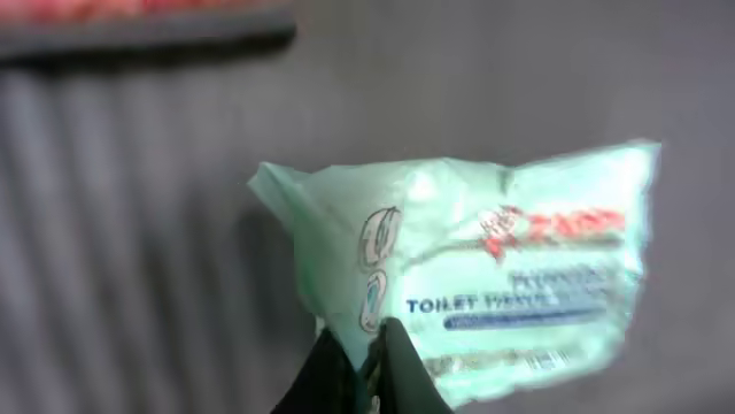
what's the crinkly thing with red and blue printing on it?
a plastic packet

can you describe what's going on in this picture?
a dark gripper at the bottom edge is at a crinkled pale green packet with red and blue printing. the background is a blurry grey surface with ridges on the left, and part of something reddish with a dark edge shows at the top left.

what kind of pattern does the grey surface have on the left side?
parallel ridges or stripes

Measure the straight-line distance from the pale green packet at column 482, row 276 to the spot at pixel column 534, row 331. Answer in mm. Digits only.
31

